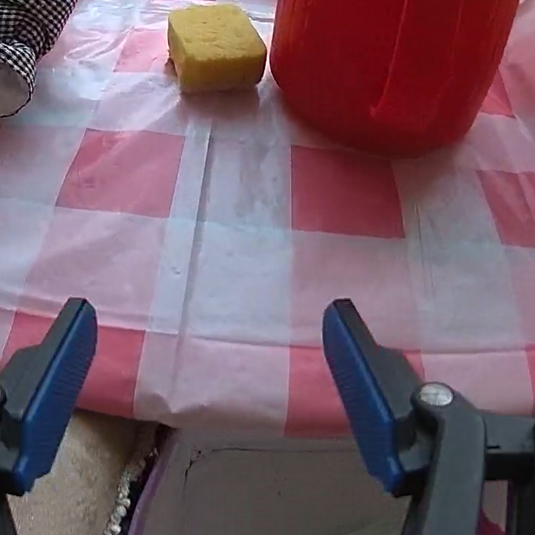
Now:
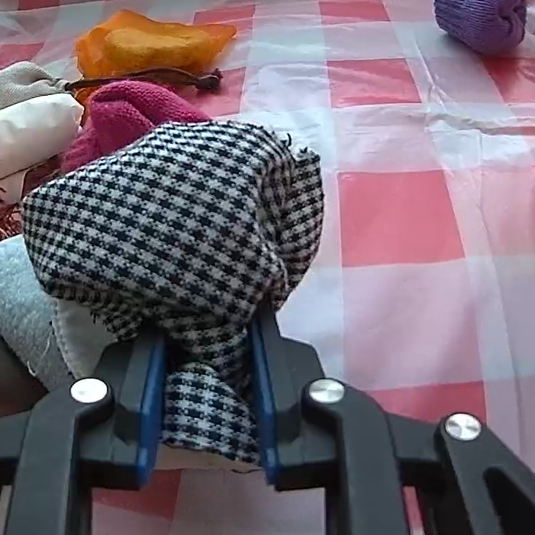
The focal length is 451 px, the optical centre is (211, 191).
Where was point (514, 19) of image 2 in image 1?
out of view
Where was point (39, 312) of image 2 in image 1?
out of view
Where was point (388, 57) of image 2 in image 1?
out of view
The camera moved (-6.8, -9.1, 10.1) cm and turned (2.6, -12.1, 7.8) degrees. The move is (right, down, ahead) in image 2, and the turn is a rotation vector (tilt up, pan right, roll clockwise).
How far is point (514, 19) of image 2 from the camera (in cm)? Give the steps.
Match in image 1: out of view, so can't triangulate
Estimated depth ≈ 23.0 cm
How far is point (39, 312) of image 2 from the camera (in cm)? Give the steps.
Match in image 1: out of view, so can't triangulate
Estimated depth ≈ 15.1 cm
